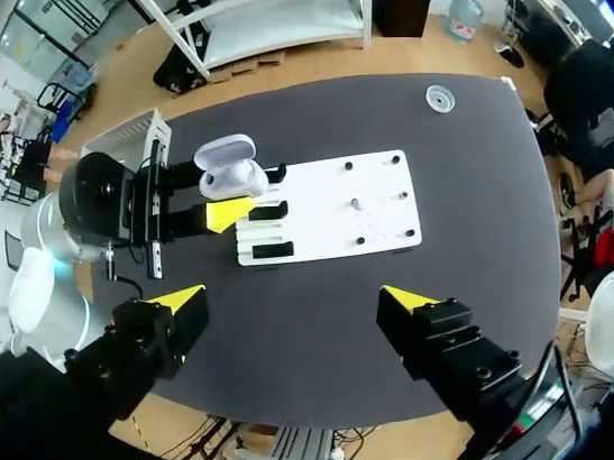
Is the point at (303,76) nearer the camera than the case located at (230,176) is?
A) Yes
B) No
B
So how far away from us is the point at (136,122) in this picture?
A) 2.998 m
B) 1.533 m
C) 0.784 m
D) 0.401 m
D
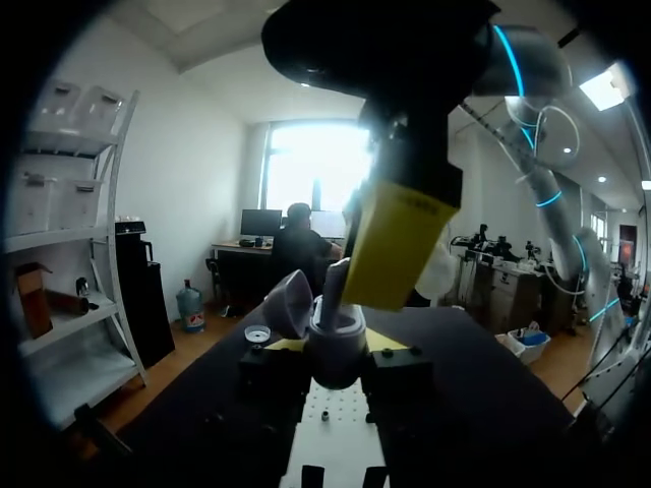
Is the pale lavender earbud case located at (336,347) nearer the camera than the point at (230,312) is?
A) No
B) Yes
B
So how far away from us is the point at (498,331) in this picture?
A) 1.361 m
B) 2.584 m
A
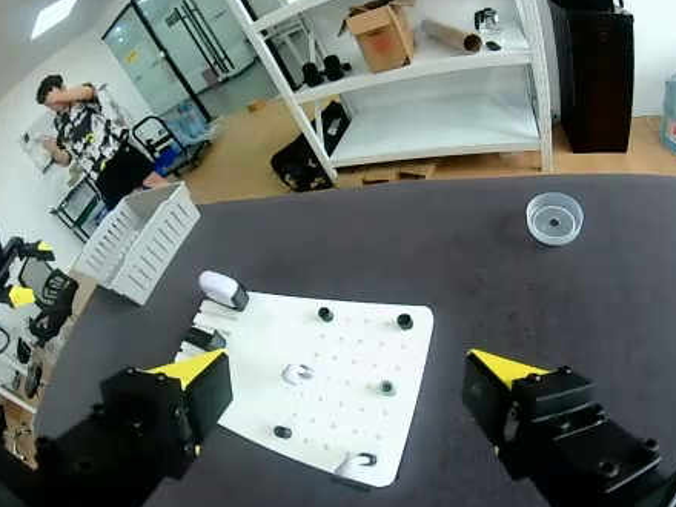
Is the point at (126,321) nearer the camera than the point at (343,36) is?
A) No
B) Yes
B
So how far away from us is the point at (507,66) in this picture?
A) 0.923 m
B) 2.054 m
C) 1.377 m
C
